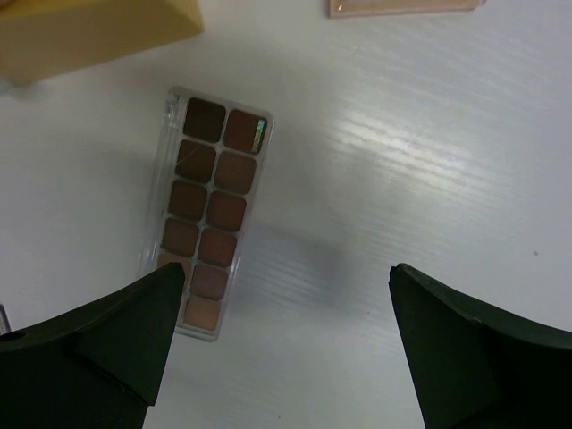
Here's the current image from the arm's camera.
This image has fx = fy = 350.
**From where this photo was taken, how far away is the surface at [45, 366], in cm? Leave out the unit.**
6.5

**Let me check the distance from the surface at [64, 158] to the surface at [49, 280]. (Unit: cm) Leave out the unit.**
7.3

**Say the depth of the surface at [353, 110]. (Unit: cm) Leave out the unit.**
17.3

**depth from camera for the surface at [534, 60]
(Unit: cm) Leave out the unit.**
16.4

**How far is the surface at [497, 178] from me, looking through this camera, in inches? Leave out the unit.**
7.0

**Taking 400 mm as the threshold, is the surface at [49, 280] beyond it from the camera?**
No.

